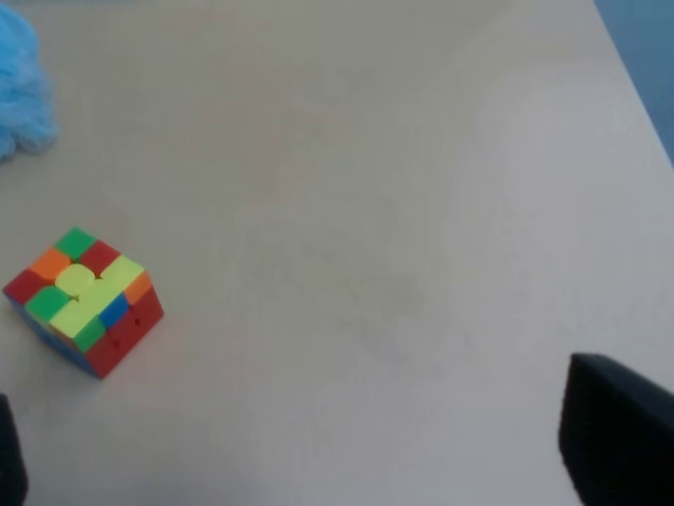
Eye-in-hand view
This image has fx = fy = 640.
How far into the scene is the cube near 85,300, counting from the camera (millimeters)?
Answer: 347 millimetres
Could you tell me how far apart the cube near 85,300 and the spot at pixel 192,203 really are (millimeters)?
Answer: 132 millimetres
Estimate the true distance between the spot at pixel 270,271 and the spot at pixel 353,284. Measure in millimeters.
Answer: 56 millimetres
Nearer to camera: the spot at pixel 149,466, or the spot at pixel 192,203?
Answer: the spot at pixel 149,466
How far does the spot at pixel 270,271 lie from the point of view of this shot (millimeters)?
Answer: 429 millimetres
For the spot at pixel 444,98 and the spot at pixel 353,284, whose distance to the camera is larger?
Answer: the spot at pixel 444,98
